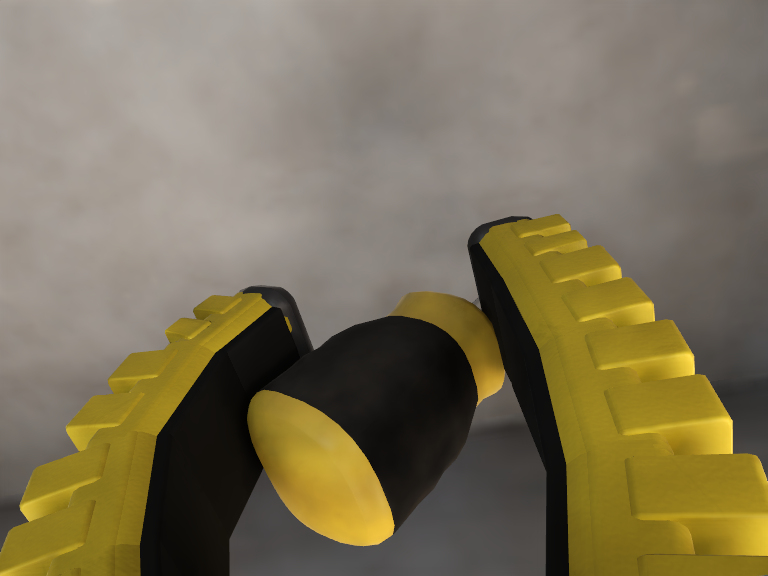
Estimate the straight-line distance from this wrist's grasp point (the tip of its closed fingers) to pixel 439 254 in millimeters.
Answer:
74

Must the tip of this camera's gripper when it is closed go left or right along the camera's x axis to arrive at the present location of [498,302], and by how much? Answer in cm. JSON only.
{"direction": "right", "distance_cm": 1.9}

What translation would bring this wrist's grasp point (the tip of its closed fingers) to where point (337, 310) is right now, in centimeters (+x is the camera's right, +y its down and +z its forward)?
(-1.7, 0.1, 8.1)

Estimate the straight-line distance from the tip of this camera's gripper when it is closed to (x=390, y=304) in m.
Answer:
0.08

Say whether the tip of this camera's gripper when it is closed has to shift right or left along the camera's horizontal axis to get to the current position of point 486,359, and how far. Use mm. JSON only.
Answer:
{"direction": "right", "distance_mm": 20}

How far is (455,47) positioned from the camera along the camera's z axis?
179mm

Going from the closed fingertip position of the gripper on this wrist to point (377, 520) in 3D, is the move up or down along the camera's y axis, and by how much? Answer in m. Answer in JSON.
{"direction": "down", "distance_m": 0.033}

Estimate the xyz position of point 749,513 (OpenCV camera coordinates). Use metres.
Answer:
(0.035, 0.021, 0.061)

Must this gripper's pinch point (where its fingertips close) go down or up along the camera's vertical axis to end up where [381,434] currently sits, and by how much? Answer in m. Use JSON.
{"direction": "down", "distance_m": 0.018}

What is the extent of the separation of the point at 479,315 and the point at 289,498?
51mm

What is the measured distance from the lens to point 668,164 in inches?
7.67

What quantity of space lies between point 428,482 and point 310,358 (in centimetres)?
3.2

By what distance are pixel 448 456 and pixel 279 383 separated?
0.03 meters

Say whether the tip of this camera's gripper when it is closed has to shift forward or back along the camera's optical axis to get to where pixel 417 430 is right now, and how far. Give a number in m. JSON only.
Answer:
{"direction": "back", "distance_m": 0.029}

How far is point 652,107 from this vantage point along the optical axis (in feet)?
0.61

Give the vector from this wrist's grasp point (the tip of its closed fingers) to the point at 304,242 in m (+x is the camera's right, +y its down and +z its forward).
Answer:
(-0.027, -0.021, 0.068)

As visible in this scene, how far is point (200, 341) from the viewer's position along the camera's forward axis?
0.398 ft

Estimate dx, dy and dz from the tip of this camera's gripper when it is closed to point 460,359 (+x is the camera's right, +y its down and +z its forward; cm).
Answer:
(1.4, 0.7, -1.7)

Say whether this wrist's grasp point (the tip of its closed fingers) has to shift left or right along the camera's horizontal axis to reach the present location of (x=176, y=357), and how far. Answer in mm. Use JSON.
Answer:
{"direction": "left", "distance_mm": 39}

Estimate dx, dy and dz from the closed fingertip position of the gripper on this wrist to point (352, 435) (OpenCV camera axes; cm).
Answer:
(-0.6, 1.8, -3.6)
